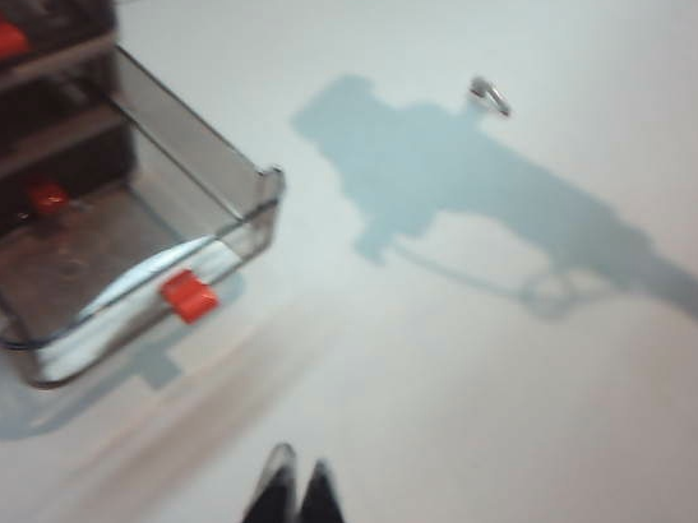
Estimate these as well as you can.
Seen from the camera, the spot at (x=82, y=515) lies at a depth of 25.6 cm.
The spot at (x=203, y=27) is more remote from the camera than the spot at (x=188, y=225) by 12.0 cm.
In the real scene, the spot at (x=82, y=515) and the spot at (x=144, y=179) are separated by 20.2 cm, point to point.
